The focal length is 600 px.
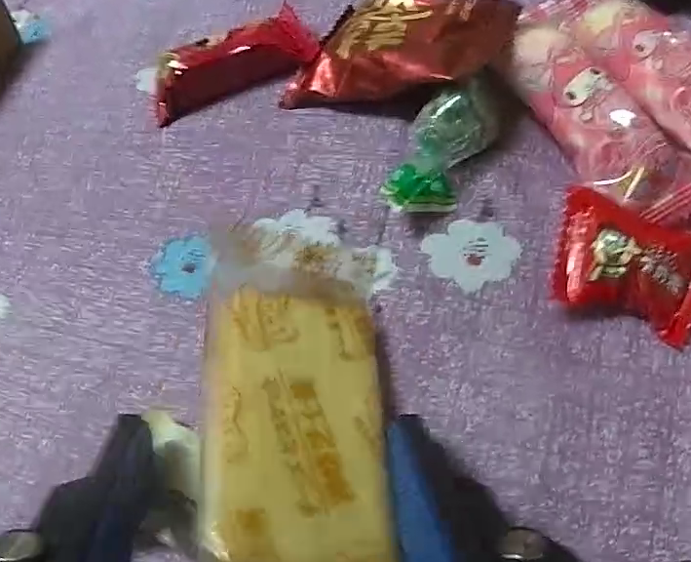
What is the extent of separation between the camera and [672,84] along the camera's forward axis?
15.2 cm

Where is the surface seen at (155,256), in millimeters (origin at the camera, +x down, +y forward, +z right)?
(-8, 175, -57)

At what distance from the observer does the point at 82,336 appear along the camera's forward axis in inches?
6.37

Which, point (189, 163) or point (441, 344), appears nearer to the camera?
point (441, 344)

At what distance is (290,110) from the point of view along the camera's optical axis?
0.663 feet

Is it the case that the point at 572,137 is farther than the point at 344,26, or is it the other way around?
the point at 344,26

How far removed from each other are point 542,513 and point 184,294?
11.0 centimetres

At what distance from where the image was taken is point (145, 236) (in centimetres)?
18.0

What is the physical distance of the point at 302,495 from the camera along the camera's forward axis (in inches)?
4.10

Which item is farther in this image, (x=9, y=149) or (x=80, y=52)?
(x=80, y=52)

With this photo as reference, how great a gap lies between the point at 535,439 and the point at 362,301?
0.055m

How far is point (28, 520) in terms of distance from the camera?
13.0cm

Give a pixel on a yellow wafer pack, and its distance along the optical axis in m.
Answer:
(294, 446), 0.111 m

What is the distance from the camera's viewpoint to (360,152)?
0.184m

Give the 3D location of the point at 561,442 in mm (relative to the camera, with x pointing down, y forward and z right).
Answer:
(35, 124, 49)

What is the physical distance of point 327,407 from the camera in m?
0.119

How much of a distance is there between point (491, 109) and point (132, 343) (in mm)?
122

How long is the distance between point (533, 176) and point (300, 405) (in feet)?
0.321
